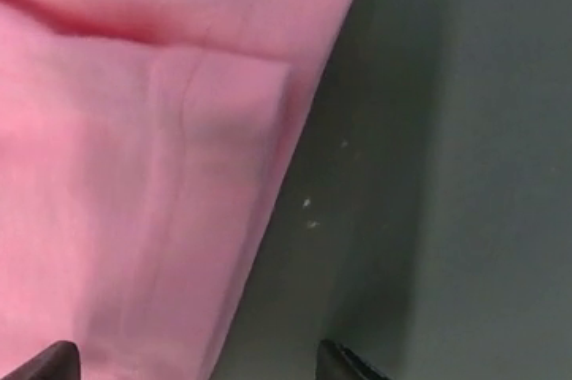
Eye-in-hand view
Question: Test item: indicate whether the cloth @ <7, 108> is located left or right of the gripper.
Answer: That's left.

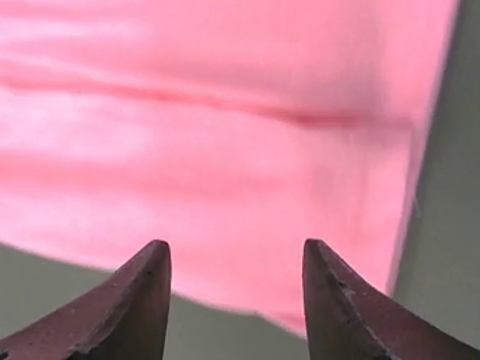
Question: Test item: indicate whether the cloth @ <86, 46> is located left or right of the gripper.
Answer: That's left.

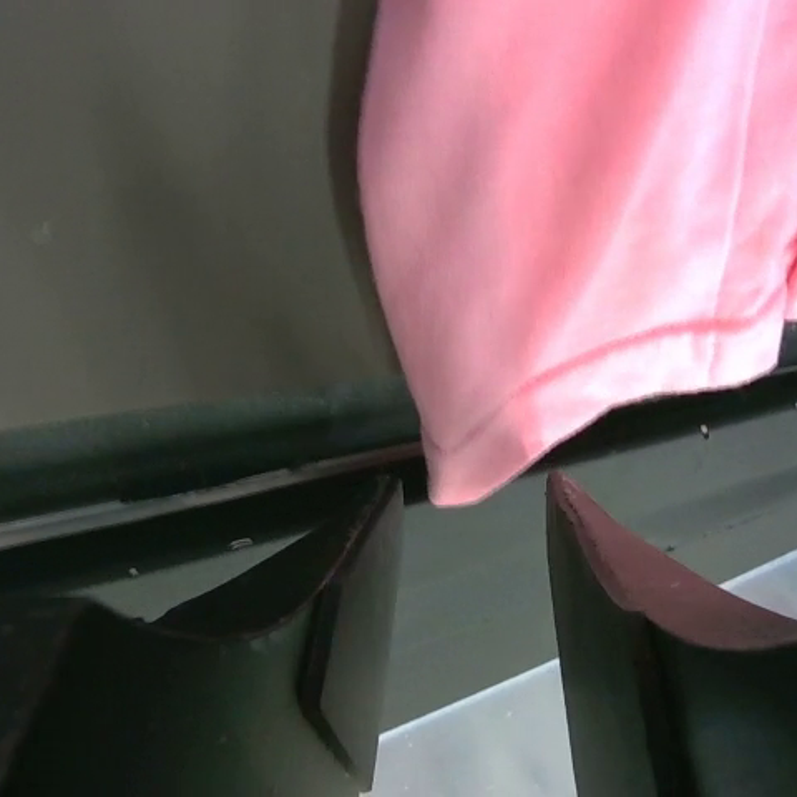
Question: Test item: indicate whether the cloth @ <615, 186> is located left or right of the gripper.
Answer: That's right.

